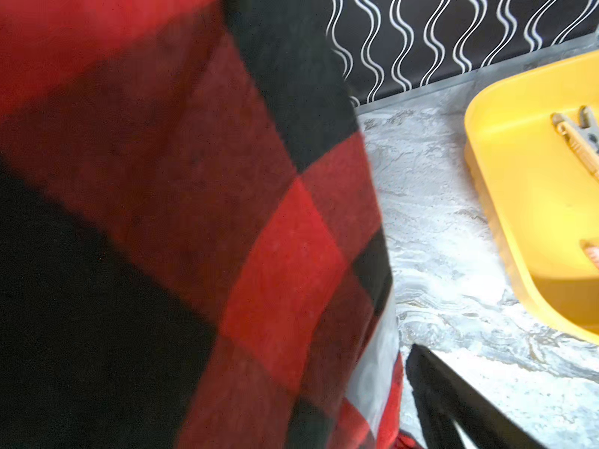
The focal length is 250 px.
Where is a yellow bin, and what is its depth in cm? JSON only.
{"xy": [547, 204], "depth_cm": 26.6}
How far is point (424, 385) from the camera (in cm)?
8.9
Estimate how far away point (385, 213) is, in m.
0.334
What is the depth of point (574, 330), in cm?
18.0
